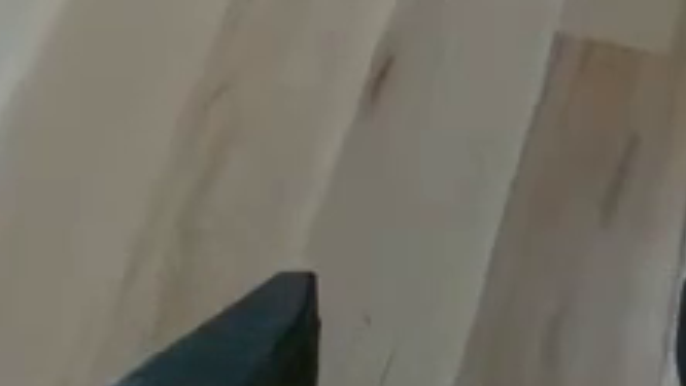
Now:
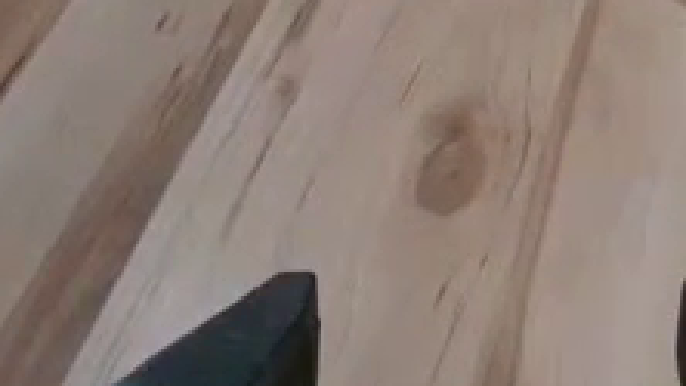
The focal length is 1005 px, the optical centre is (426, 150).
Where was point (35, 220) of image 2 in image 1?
out of view
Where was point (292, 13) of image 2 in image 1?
out of view
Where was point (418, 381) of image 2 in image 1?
out of view
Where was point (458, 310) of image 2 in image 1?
out of view
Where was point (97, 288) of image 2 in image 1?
out of view
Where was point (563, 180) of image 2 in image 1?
out of view
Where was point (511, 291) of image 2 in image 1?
out of view
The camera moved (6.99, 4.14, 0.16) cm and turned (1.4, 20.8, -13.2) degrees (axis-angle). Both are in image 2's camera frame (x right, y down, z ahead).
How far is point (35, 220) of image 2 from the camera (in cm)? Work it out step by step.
Match in image 1: out of view, so can't triangulate
Estimated depth ≈ 22.8 cm
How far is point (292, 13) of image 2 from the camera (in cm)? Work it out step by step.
Match in image 1: out of view, so can't triangulate
Estimated depth ≈ 27.9 cm
